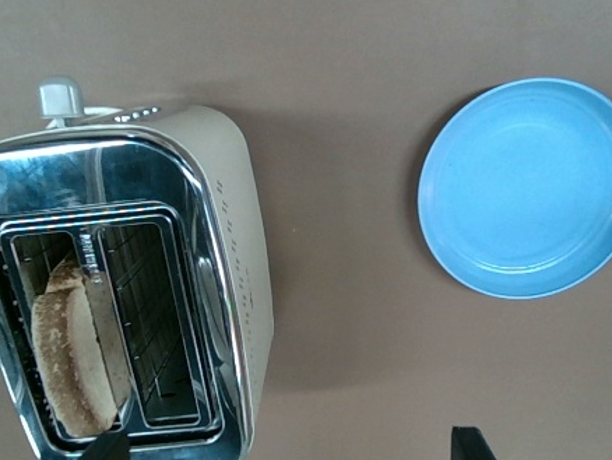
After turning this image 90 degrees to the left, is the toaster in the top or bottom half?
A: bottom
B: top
A: bottom
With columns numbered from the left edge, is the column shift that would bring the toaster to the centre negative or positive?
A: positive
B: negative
A: positive
